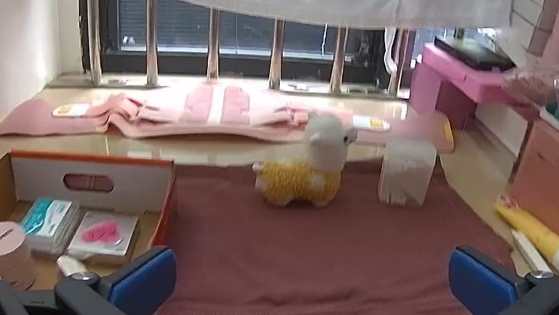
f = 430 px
Toward which side of the image, left or right, must the cardboard box seen at (x=113, y=183) move to be horizontally centred?

right

The translucent white plastic container seen at (x=407, y=168) won't move. To reach it, does the maroon cloth seen at (x=346, y=282) go up or down in the image?

up

Is the maroon cloth seen at (x=346, y=282) on the right-hand or left-hand side of the cardboard box seen at (x=113, y=183) in this picture?

right

